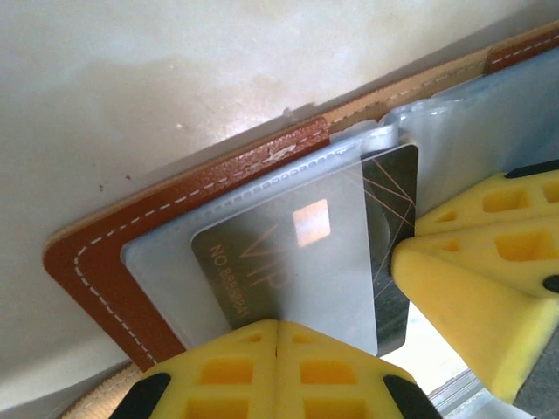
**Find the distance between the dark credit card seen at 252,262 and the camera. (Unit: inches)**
~2.9 in

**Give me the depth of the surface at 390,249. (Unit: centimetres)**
~9.0 cm

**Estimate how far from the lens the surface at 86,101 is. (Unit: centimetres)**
~5.1 cm

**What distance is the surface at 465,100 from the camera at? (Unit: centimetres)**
~7.8 cm

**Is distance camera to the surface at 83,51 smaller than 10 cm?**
Yep

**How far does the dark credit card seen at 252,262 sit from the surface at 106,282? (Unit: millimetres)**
~28 mm

